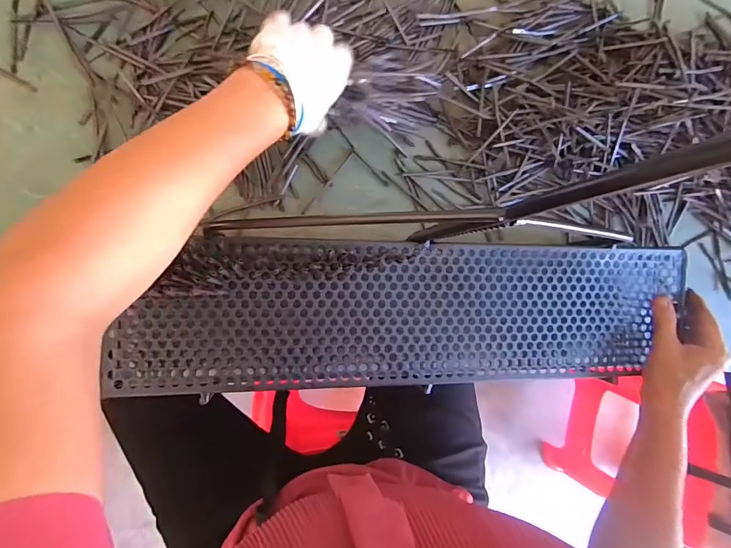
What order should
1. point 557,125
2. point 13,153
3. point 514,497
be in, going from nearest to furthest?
point 13,153
point 557,125
point 514,497

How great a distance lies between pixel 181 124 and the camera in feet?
0.888

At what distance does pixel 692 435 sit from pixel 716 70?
76.1 centimetres

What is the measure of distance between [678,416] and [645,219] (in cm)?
25.5

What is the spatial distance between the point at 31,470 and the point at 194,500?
0.451 metres

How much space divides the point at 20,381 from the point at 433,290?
322 mm

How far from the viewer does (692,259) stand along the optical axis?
22.44 inches

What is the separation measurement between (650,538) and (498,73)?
0.524 m

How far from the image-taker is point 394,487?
369 millimetres

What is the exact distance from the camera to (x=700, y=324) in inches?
17.76

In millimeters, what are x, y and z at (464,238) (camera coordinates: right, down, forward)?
(125, -45, 509)

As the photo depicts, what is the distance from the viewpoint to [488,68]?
0.481 m

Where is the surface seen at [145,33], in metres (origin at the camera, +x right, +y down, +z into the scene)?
(-0.232, -0.254, 0.424)

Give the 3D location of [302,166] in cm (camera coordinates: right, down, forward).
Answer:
(-7.1, -12.2, 45.5)

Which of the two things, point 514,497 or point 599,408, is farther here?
point 514,497

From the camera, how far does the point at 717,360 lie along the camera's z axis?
1.357 feet

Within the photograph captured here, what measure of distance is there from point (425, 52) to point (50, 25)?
398 mm

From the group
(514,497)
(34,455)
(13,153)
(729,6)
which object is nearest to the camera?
(34,455)

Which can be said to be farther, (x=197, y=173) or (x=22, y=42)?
(x=22, y=42)

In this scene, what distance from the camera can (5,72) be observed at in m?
0.405

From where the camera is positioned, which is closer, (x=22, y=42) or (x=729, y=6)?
(x=22, y=42)

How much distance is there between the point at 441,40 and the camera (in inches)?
19.03

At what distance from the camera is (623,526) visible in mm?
415
